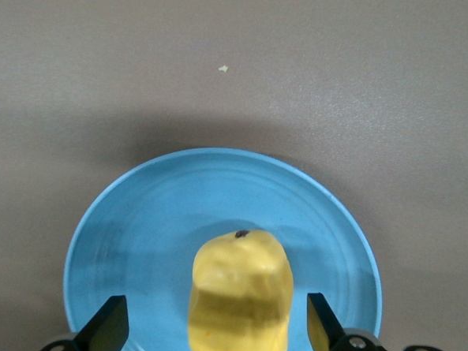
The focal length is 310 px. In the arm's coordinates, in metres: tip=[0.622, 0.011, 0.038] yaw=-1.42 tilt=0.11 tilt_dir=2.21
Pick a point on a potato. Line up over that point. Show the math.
Potato: at (240, 303)
Going straight down, the gripper lands at: (217, 301)
Error right in the image ≈ 0.014 m
Error up in the image ≈ 0.004 m
Image right, in the arm's axes = (cos(yaw), sin(yaw)) = (cos(-1.42), sin(-1.42)) = (0.150, -0.989)
Image up, in the arm's axes = (-sin(yaw), cos(yaw)) = (0.989, 0.150)
Move = error right × image right + error up × image up = 0.014 × (0.150, -0.989) + 0.004 × (0.989, 0.150) = (0.006, -0.013) m
New position = tip + move = (0.622, 0.011) + (0.006, -0.013) = (0.628, -0.002) m
Length of the move = √(0.006² + (-0.013)²) = 0.014 m
Lined up before the move (within 0.02 m)? 0.014 < 0.02, so yes
